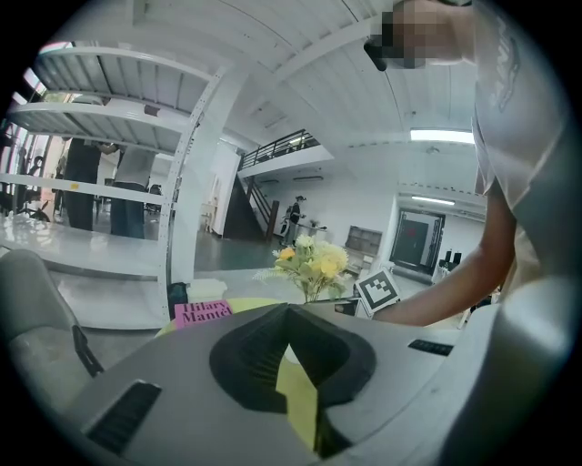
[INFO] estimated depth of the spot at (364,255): 3.2 m
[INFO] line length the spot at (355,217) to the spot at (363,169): 1.3 m
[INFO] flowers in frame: Yes
